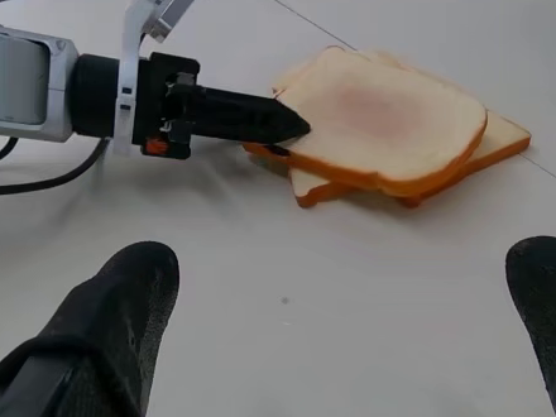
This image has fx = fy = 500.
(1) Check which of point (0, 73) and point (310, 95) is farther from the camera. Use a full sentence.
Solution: Between point (0, 73) and point (310, 95), the more distant from the lens is point (310, 95).
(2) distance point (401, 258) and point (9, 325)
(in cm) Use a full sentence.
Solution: The distance separating point (401, 258) and point (9, 325) is roughly 21.5 cm.
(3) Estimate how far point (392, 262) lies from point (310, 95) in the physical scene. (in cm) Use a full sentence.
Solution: The 3D distance between point (310, 95) and point (392, 262) comes to 14.3 cm.
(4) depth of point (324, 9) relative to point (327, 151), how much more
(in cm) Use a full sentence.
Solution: Point (324, 9) sits deeper in the scene than point (327, 151), by 19.8 cm.
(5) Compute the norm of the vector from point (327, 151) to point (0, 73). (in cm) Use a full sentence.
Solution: The segment joining point (327, 151) and point (0, 73) has a length of 19.2 cm.
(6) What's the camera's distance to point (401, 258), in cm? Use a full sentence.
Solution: The picture puts point (401, 258) at a depth of 27.8 cm.
